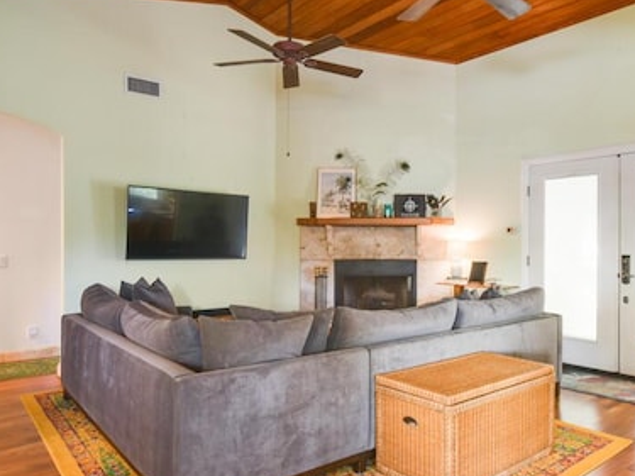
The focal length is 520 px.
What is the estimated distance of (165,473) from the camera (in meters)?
2.17

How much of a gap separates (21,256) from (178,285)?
5.65 ft

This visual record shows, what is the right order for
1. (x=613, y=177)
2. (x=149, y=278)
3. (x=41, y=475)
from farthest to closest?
(x=149, y=278), (x=613, y=177), (x=41, y=475)

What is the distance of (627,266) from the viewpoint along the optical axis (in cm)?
446

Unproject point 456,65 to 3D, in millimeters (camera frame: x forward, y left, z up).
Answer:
(6402, -1752, 2148)

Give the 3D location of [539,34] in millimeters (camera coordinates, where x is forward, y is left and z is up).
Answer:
(5354, -2368, 2158)

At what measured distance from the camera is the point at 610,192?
4612mm

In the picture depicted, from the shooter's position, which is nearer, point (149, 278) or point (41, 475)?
point (41, 475)

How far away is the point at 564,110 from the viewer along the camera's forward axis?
16.6 feet

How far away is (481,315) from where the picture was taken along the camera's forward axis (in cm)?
325

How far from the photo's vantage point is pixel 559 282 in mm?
5062

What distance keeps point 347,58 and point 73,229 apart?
3.52m

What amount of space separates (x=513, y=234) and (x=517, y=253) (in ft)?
0.70

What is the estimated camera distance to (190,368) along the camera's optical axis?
2.37 m

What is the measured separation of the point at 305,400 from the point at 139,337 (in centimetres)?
92

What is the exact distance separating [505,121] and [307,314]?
414 centimetres

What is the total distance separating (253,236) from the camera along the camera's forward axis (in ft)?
20.0

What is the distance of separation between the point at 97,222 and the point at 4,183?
1373 mm

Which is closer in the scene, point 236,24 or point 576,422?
point 576,422

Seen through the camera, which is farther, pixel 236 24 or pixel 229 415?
pixel 236 24

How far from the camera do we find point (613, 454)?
8.98 ft

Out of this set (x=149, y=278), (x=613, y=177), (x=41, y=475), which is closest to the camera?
(x=41, y=475)

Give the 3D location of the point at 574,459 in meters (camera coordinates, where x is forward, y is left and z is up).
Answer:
(2.68, -1.44, -1.24)
